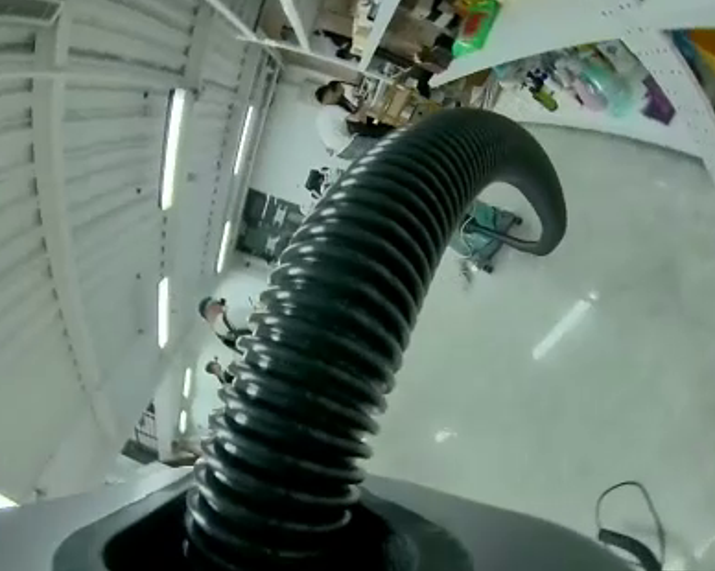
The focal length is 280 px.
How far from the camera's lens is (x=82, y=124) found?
1374 mm

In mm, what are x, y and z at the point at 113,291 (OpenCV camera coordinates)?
(-2825, -21, 2471)

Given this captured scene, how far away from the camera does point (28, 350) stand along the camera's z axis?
122.2cm

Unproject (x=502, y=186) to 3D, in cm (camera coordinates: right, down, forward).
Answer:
(91.5, -61.3, 177.0)

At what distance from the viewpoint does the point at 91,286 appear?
202.4cm

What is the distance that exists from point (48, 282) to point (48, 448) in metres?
2.001

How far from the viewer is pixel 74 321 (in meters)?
1.684

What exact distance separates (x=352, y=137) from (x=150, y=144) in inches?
92.78

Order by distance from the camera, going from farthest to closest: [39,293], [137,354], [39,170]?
[137,354], [39,293], [39,170]

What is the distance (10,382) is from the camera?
3.282ft

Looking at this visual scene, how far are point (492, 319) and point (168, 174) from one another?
302.9 centimetres

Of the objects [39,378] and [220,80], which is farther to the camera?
[220,80]

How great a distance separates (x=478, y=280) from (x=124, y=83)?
317.8 cm

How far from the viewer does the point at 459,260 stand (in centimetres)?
195.1

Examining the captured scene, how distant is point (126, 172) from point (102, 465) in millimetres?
4171

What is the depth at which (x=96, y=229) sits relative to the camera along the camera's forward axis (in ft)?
6.359

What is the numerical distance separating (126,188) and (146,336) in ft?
8.556

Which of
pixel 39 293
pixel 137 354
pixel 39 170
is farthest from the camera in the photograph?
pixel 137 354

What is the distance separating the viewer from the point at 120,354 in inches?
114.94

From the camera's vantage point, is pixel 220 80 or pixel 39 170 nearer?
pixel 39 170

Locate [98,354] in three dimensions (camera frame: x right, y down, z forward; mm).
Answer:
(-3094, 774, 2351)

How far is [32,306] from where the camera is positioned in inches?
48.83
